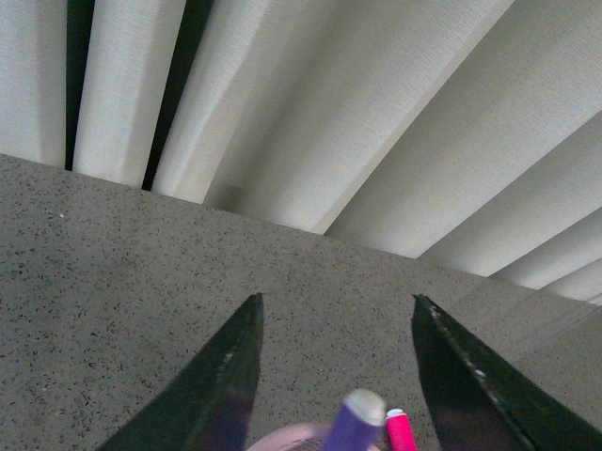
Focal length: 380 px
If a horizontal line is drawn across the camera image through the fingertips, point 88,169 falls above it.
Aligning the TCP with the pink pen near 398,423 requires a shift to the right.
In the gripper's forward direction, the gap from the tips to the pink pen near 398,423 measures 8 centimeters.
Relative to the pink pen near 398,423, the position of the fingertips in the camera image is higher.
